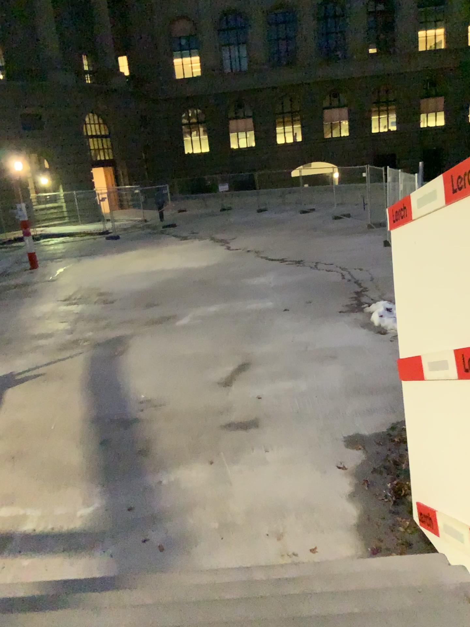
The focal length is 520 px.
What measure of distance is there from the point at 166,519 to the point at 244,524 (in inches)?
23.7

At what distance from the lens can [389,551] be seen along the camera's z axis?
3166 millimetres

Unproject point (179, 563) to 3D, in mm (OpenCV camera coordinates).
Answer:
(-338, 1572, 3197)

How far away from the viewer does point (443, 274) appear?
274 centimetres

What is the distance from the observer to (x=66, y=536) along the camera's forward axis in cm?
374

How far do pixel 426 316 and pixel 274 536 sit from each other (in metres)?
1.82

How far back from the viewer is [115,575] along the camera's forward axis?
3029mm

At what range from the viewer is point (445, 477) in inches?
114

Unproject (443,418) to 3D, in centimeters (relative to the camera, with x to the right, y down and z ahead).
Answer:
(116, 62, 288)

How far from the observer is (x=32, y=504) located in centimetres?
412

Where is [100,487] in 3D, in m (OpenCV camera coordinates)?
(-1.11, 1.50, 4.32)

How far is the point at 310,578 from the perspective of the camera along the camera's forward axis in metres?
2.74

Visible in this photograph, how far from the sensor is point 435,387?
2893 mm

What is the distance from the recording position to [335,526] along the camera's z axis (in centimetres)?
357
